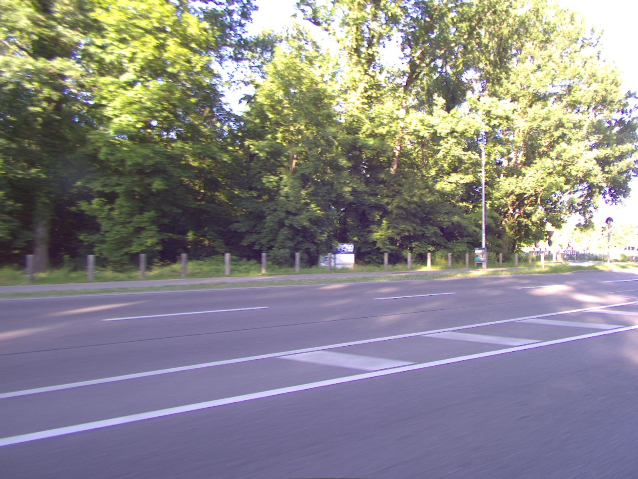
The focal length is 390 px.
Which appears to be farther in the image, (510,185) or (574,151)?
(510,185)

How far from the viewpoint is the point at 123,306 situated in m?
7.68

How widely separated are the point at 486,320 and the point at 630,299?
5.98 meters

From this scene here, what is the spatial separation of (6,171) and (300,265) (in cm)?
1202

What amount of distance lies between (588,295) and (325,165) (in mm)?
22443

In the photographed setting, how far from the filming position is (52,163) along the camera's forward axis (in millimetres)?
16893

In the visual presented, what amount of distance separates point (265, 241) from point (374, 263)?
6.00 metres

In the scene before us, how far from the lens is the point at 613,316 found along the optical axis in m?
7.72

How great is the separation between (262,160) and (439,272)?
9.69 metres

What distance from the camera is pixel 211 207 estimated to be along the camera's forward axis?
19356 millimetres

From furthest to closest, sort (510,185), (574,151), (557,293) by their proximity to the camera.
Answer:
1. (510,185)
2. (574,151)
3. (557,293)

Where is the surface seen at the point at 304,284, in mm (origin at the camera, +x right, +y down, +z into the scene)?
(-438, 1278, 11630)

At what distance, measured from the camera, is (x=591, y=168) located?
22320 millimetres

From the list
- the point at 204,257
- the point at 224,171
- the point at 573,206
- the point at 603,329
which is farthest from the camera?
the point at 573,206

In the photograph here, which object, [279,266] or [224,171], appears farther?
[224,171]

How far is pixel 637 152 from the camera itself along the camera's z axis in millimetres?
25783

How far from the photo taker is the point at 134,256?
58.3 feet

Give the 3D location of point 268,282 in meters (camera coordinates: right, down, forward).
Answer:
(-1.51, 1.25, 11.92)

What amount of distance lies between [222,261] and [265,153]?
5524mm

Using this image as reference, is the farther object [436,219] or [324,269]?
[436,219]

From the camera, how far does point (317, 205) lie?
20260mm

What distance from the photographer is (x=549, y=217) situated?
26.8 meters

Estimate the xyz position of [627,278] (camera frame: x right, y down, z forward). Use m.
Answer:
(12.46, 1.52, 15.38)
